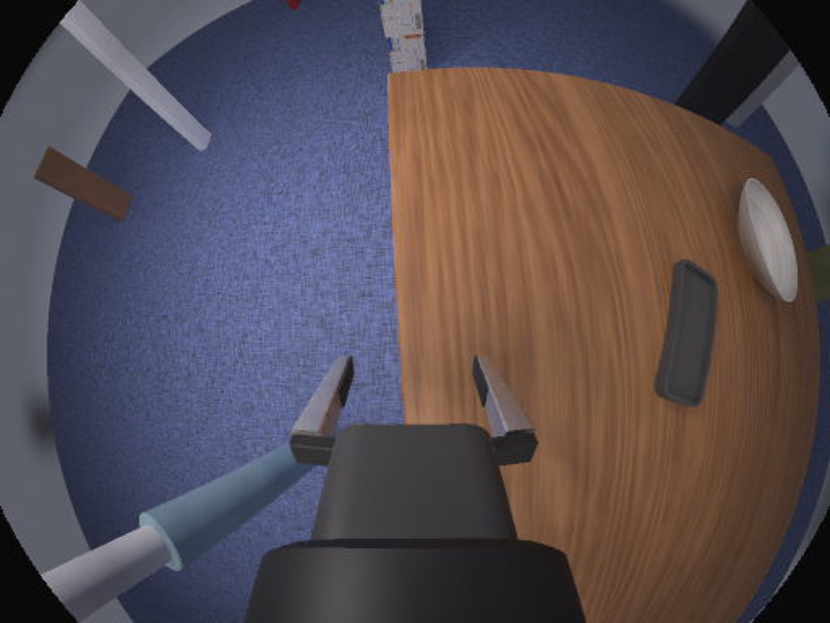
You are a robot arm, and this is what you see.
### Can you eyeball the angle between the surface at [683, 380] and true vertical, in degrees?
90

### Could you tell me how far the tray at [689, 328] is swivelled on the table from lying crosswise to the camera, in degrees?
69

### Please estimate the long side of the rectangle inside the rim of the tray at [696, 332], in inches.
4.6

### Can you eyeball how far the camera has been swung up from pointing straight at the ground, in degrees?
10

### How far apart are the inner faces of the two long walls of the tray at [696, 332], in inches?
2.1

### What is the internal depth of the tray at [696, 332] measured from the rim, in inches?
0.4

